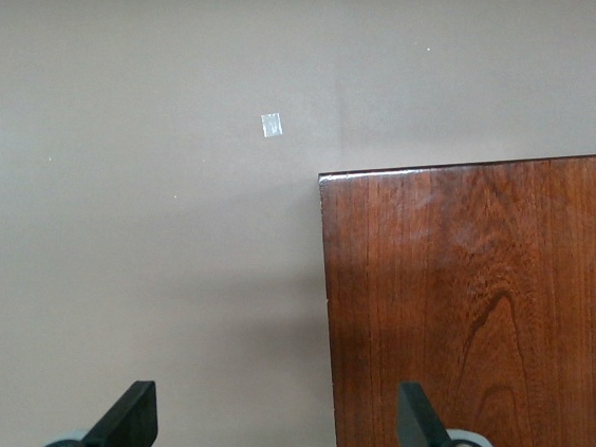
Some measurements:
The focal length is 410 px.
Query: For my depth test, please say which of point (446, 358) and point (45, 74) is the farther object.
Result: Point (45, 74).
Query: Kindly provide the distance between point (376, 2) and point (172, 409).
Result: Around 63.7 centimeters.
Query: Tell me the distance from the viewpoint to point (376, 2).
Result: Around 53.9 centimeters.
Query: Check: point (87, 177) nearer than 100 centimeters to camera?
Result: Yep.
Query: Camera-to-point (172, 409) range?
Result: Around 59.9 centimeters.
